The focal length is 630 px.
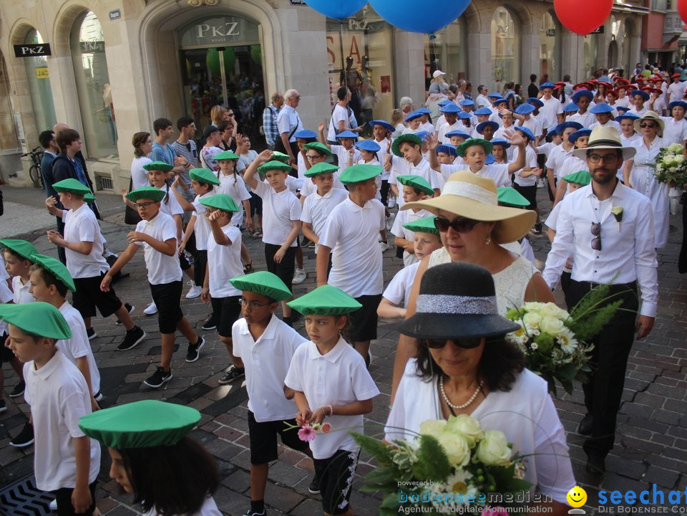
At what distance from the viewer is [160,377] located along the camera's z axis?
20.1 ft

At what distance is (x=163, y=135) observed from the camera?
9614 mm

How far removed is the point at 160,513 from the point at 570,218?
3.39m

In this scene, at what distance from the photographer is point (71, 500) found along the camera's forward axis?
3757mm

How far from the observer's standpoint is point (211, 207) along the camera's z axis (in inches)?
245

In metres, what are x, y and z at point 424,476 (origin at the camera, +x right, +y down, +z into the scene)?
(0.25, 0.69, 1.99)

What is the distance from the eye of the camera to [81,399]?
12.0 ft

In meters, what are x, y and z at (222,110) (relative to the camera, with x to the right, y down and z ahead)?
(-2.08, -2.52, 10.81)

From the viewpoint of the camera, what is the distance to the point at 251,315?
409 cm

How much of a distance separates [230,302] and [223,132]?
531cm

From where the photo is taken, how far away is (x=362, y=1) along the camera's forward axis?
30.3 feet

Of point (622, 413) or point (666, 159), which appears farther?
point (666, 159)

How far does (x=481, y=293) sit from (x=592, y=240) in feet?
8.26

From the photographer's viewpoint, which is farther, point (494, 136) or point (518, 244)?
point (494, 136)

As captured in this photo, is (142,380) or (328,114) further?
(328,114)

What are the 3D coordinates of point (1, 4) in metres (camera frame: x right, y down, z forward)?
(-9.85, -7.28, 18.20)

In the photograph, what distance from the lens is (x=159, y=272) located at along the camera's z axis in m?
6.34

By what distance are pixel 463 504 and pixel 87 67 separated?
1788cm

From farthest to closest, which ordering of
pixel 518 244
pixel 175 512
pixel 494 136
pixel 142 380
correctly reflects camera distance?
pixel 494 136 > pixel 142 380 > pixel 518 244 > pixel 175 512

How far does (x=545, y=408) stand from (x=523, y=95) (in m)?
26.0

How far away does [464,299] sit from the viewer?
219 cm

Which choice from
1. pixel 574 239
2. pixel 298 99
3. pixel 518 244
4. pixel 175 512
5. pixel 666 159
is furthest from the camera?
pixel 298 99

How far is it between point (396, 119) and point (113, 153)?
8.61 m
